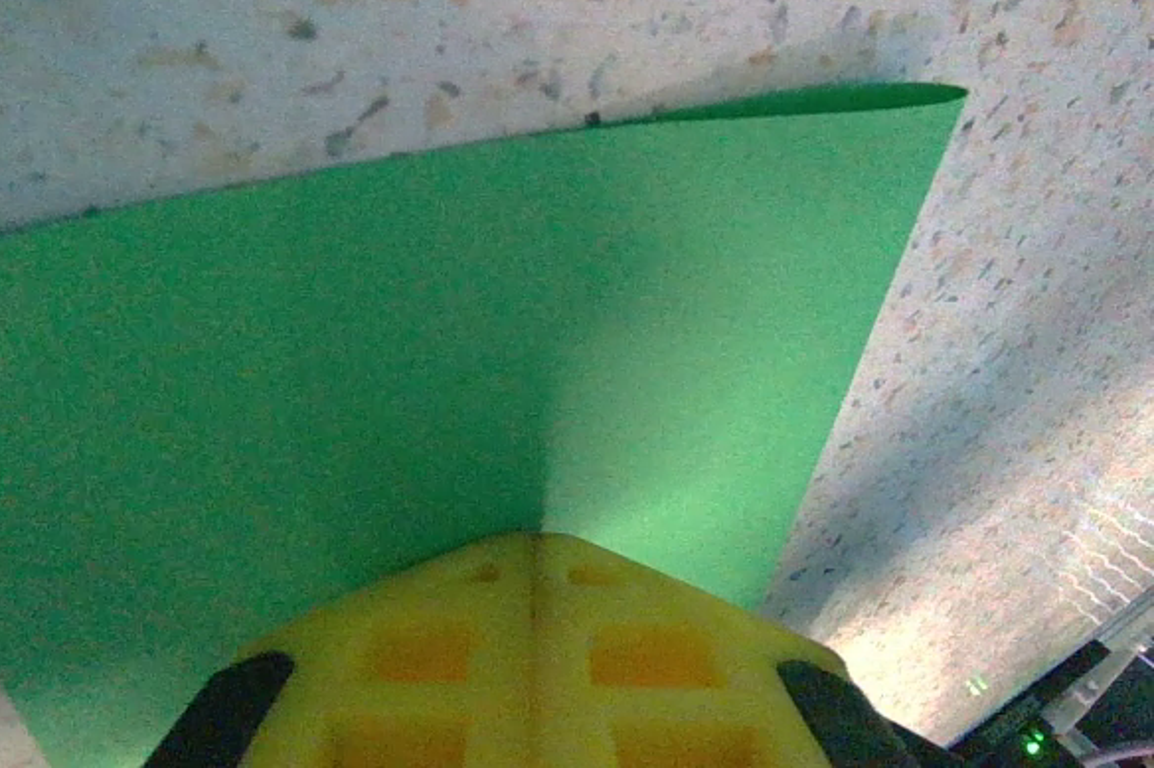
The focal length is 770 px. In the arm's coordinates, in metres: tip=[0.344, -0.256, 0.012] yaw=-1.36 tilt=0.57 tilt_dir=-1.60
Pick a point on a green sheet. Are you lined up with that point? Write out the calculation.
Green sheet: at (382, 374)
Where the gripper would land: (526, 568)
Error right in the image ≈ -0.014 m
Error up in the image ≈ 0.038 m
Image right, in the arm's axes = (cos(yaw), sin(yaw)) = (cos(-1.36), sin(-1.36)) = (0.209, -0.978)
Image up, in the arm's axes = (-sin(yaw), cos(yaw)) = (0.978, 0.209)
Move = error right · image right + error up · image up = -0.014 · (0.209, -0.978) + 0.038 · (0.978, 0.209) = (0.034, 0.022) m
Target = tip + move = (0.344, -0.256) + (0.034, 0.022) = (0.378, -0.234) m
Length of the move = √(0.034² + 0.022²) = 0.040 m
Lined up (within 0.02 m)? 0.040 ≥ 0.02, so no
